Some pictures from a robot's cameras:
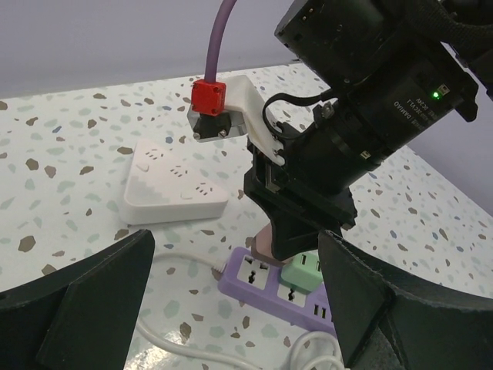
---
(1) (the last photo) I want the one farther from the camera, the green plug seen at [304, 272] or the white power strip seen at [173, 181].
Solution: white power strip
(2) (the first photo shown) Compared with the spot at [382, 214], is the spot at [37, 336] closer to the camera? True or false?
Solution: true
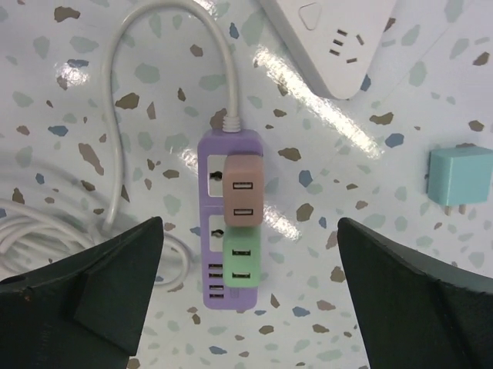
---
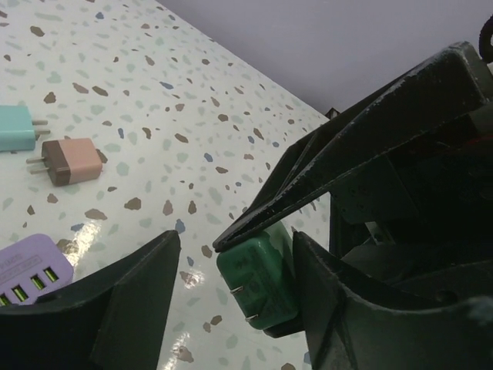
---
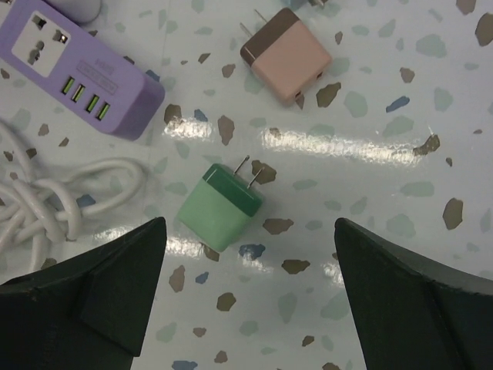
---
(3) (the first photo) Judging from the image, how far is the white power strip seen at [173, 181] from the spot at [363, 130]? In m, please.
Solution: 0.250
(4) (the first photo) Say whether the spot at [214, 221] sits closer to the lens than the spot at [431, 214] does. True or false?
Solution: true
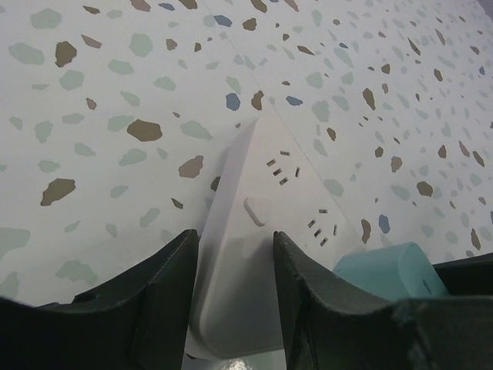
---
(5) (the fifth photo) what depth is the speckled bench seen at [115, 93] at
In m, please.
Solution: 0.194
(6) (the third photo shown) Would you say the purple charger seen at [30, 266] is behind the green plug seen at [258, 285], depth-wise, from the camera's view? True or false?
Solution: true
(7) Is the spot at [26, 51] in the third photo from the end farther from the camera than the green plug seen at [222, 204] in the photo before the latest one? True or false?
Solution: true
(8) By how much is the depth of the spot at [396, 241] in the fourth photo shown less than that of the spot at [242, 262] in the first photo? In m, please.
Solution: 0.143
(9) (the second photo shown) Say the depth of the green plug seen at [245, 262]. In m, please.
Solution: 0.206
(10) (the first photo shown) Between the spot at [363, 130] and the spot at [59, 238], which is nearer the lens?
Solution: spot at [363, 130]
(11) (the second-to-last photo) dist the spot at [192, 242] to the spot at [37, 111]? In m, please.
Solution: 0.161
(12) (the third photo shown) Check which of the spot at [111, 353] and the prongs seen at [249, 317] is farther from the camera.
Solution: prongs seen at [249, 317]
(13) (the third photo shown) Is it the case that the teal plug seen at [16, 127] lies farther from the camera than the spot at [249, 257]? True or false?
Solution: true
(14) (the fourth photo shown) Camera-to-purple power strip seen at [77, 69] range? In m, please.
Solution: 0.198
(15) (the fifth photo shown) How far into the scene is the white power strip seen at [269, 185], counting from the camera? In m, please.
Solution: 0.161
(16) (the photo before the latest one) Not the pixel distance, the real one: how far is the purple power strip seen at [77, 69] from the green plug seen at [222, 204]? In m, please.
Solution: 0.131
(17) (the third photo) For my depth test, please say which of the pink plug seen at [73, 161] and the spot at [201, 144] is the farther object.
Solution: spot at [201, 144]
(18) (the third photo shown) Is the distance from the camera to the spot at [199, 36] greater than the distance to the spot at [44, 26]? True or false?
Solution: true
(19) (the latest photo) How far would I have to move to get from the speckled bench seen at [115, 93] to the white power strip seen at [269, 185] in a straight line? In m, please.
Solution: 0.119
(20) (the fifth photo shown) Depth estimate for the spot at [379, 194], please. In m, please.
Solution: 0.256
